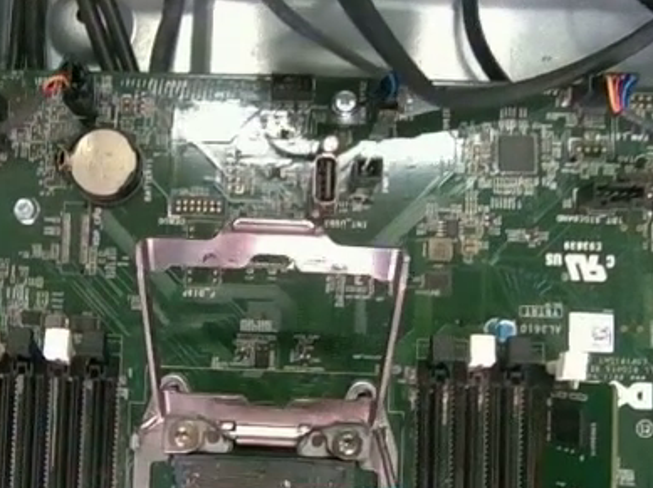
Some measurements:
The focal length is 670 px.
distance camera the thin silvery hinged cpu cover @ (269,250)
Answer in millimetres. About 192 mm.
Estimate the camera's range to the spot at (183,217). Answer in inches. About 7.8 in.
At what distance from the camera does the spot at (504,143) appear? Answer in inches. About 8.2 in.
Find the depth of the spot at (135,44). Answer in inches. About 8.7 in.
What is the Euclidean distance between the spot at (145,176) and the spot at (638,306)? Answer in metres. About 0.151 m.
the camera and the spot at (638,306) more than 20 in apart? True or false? False.
